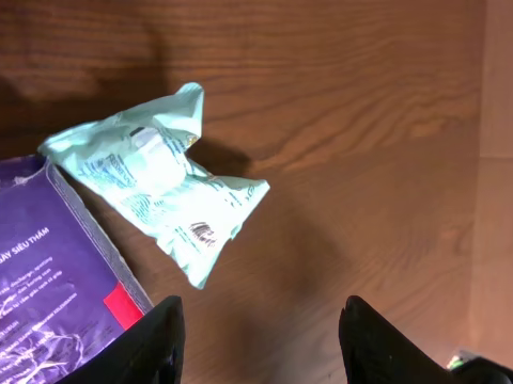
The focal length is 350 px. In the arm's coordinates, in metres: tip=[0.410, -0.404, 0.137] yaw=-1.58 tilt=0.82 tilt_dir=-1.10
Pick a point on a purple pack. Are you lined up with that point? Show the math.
Purple pack: at (30, 294)
Where the gripper would land if lowered vertically: (113, 244)
Error right in the picture ~ -0.039 m
Error up in the picture ~ -0.010 m
Picture right, in the arm's axes = (cos(yaw), sin(yaw)) = (cos(-1.58), sin(-1.58)) = (-0.009, -1.000)
Picture up, in the arm's axes = (-sin(yaw), cos(yaw)) = (1.000, -0.009)
Move = error right * picture right + error up * picture up = -0.039 * (-0.009, -1.000) + (-0.010) * (1.000, -0.009) = (-0.010, 0.039) m
Target = tip + move = (0.410, -0.404) + (-0.010, 0.039) = (0.400, -0.365) m
Length of the move = sqrt((-0.010)**2 + 0.039**2) = 0.040 m
Lined up (within 0.02 m)? 0.040 >= 0.02, so no
